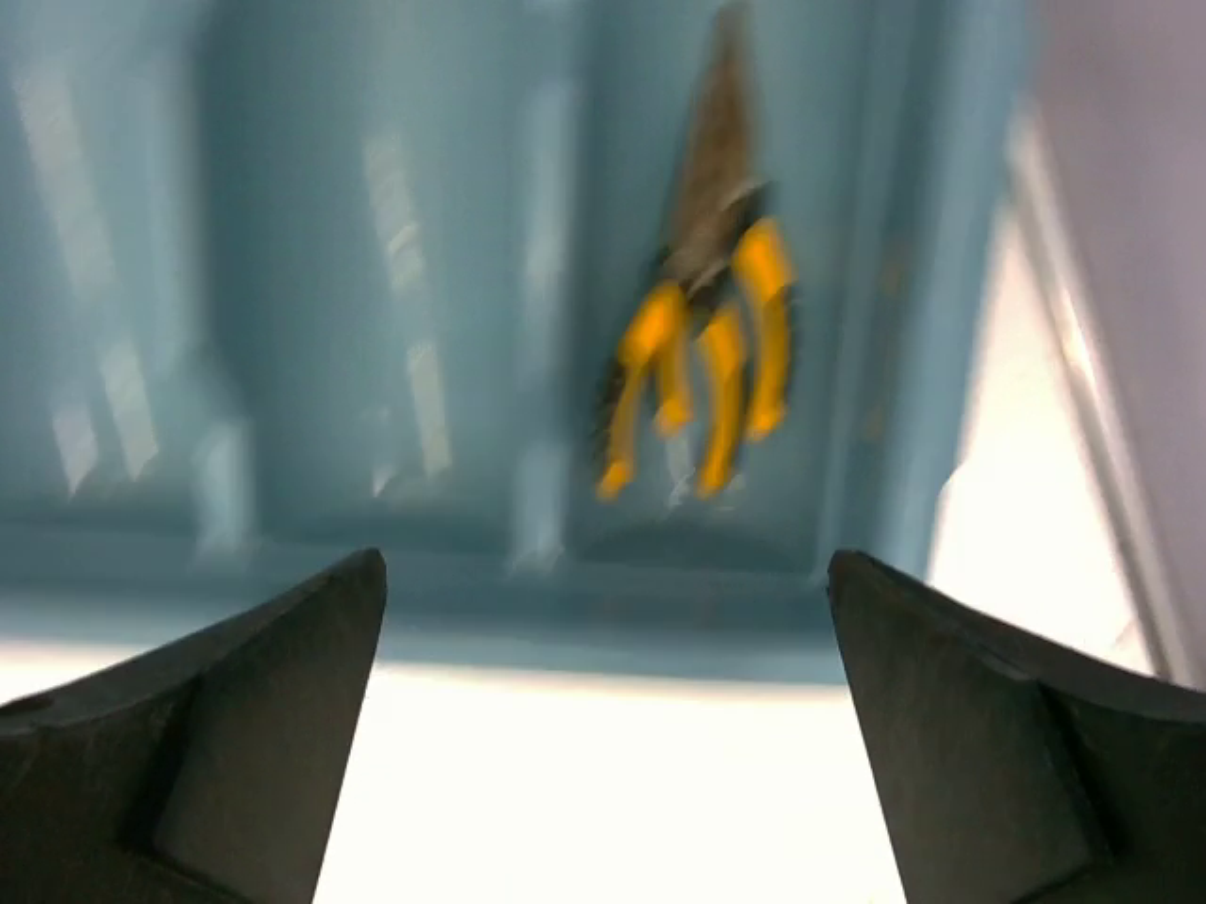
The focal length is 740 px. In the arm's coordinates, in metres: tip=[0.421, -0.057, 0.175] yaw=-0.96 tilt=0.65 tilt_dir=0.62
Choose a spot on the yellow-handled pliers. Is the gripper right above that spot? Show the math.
Yellow-handled pliers: pixel (722, 236)
Where the gripper would land: (607, 439)
Offset right in the image ≈ 0.046 m
Offset up in the image ≈ 0.081 m
Image right, in the arm's axes = (cos(yaw), sin(yaw)) = (cos(-0.96), sin(-0.96)) = (0.574, -0.819)
Image up, in the arm's axes = (-sin(yaw), cos(yaw)) = (0.819, 0.574)
Move = offset right * image right + offset up * image up = 0.046 * (0.574, -0.819) + 0.081 * (0.819, 0.574) = (0.093, 0.009) m
New position = tip + move = (0.421, -0.057) + (0.093, 0.009) = (0.514, -0.048) m
Length of the move = sqrt(0.093^2 + 0.009^2) = 0.093 m
Lined up (within 0.02 m)? 0.093 >= 0.02, so no
